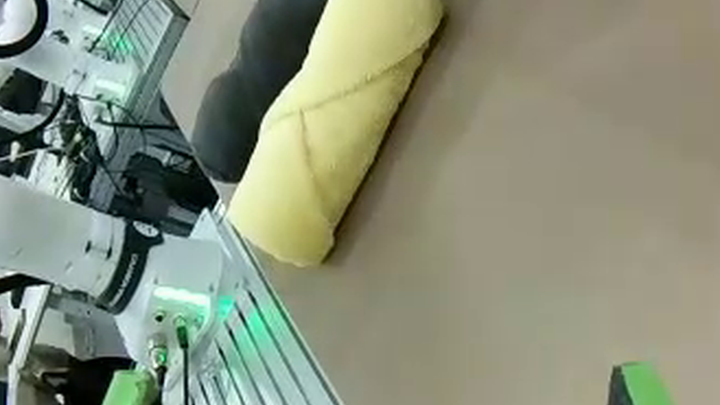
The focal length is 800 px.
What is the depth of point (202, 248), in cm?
106.3
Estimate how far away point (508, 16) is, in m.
0.495
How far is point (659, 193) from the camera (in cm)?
35.2
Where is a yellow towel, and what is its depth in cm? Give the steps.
Position in the image: (327, 123)
Edges: (291, 82), (385, 128)
Span in pixels = sqrt((385 - 291)^2 + (128 - 82)^2) = 105 px
True span ≈ 7.2 cm
Depth = focal length * true span / span in pixels = 800 * 7.2 / 105 = 54.9 cm
